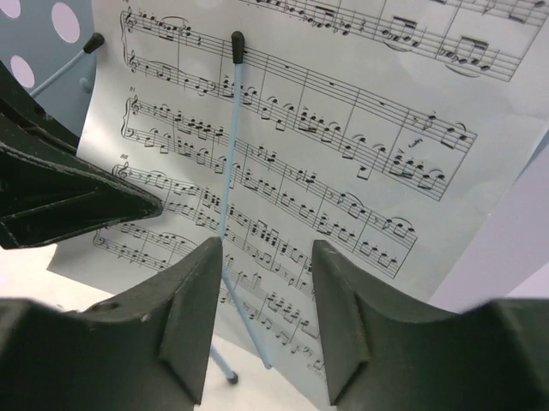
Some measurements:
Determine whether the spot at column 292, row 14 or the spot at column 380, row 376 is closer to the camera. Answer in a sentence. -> Between the spot at column 292, row 14 and the spot at column 380, row 376, the lens is nearest to the spot at column 380, row 376.
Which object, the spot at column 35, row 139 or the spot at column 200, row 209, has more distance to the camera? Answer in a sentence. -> Of the pair the spot at column 35, row 139 and the spot at column 200, row 209, the one farther out is the spot at column 200, row 209.
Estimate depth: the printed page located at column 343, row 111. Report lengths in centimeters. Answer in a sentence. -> The printed page located at column 343, row 111 lies at roughly 14.7 cm from the camera.
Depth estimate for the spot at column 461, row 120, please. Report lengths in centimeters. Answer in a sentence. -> Measured from the camera, the spot at column 461, row 120 is 13.1 cm away.
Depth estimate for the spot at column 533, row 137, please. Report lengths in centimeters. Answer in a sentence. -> The distance between the lens and the spot at column 533, row 137 is 12.5 cm.
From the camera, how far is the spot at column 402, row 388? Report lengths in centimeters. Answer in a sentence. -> The estimated depth of the spot at column 402, row 388 from the camera is 5.6 cm.
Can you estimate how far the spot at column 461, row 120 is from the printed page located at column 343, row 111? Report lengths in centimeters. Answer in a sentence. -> Between the printed page located at column 343, row 111 and the spot at column 461, row 120, the distance is 4.7 cm.
